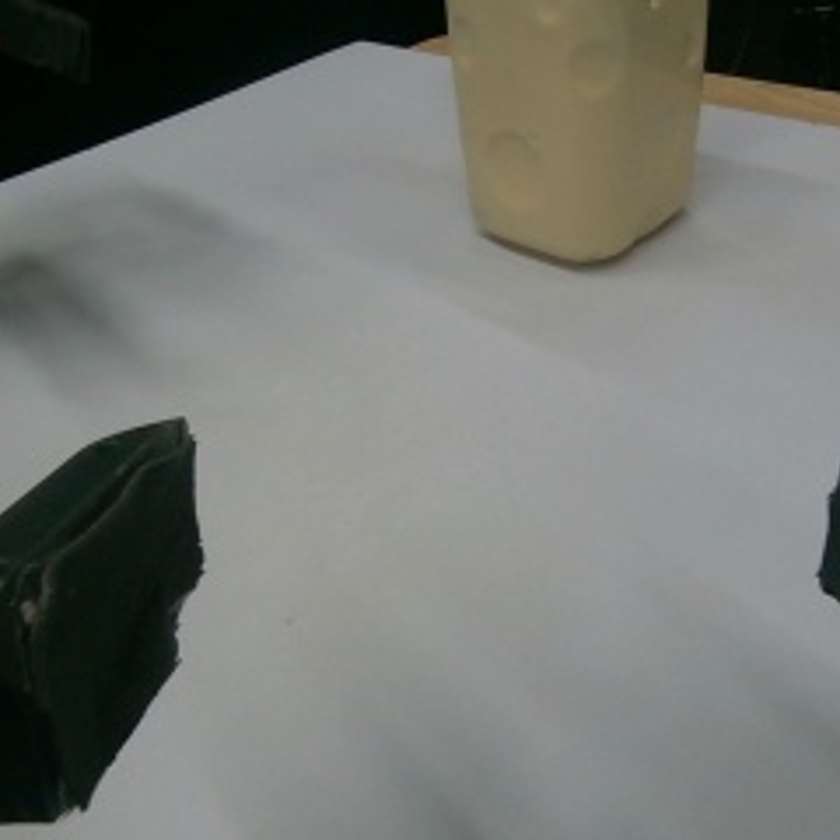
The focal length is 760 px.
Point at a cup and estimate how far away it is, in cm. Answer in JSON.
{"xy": [582, 113], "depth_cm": 27.6}
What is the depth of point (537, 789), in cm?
16.7
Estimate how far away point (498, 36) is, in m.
0.278
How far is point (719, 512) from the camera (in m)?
0.217
